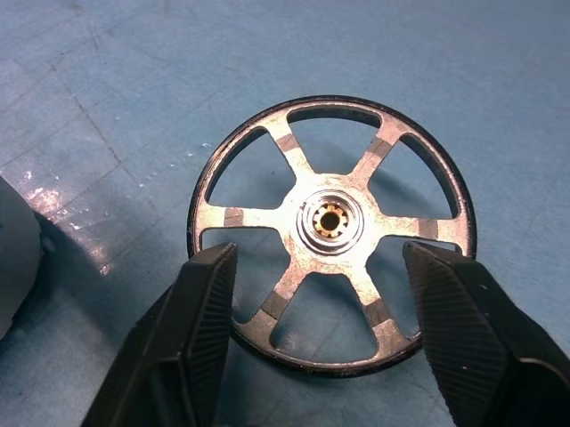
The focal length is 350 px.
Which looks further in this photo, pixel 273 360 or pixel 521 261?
pixel 521 261

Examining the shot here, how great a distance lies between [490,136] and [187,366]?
166 mm

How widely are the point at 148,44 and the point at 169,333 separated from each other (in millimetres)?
179

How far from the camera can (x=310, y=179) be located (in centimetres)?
10.7

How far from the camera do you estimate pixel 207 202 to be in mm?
112

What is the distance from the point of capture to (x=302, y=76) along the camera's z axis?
7.07 inches

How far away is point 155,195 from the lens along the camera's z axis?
0.14 metres

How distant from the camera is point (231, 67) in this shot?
7.18 inches

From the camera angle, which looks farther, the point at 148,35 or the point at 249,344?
the point at 148,35

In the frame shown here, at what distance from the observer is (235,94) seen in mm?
172

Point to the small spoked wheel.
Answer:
[331, 233]

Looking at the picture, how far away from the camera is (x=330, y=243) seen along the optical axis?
4.01 inches

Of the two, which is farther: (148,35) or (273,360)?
(148,35)

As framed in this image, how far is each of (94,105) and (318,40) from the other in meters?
0.12

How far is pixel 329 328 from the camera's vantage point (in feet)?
0.39

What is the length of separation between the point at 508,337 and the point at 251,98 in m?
0.14

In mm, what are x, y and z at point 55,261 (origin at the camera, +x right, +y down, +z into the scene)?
(-83, 18, 129)

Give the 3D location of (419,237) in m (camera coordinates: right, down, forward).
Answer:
(0.041, 0.007, 0.103)
